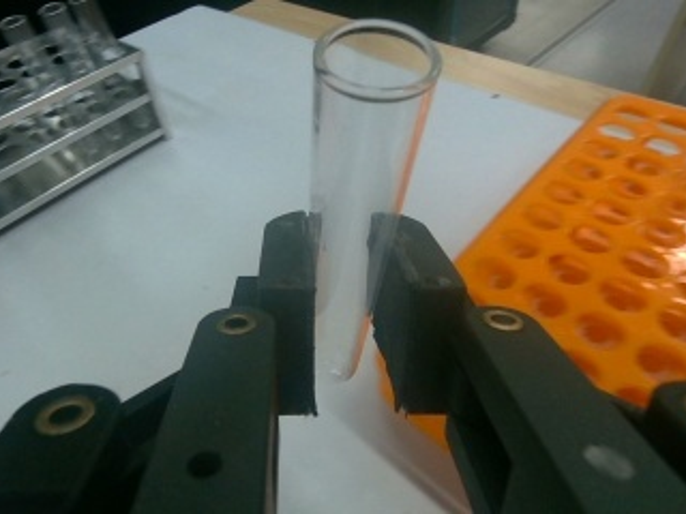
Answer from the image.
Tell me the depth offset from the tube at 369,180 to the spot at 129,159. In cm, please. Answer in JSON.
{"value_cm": 28.2}
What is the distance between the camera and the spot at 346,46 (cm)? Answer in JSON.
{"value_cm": 6.8}
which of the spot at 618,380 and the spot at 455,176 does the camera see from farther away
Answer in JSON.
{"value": "spot at 455,176"}
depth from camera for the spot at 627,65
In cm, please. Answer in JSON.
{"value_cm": 179.4}
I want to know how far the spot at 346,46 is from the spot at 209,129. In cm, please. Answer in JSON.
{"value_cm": 33.7}
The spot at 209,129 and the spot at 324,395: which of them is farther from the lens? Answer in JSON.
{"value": "spot at 209,129"}
